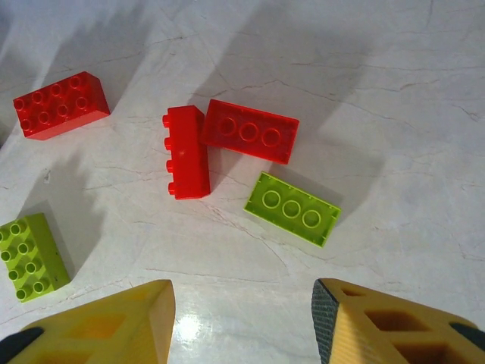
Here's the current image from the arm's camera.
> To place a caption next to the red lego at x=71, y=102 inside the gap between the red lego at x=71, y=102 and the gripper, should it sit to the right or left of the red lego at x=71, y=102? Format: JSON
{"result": "right"}
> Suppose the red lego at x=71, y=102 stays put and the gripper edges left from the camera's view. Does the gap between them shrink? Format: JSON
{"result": "yes"}
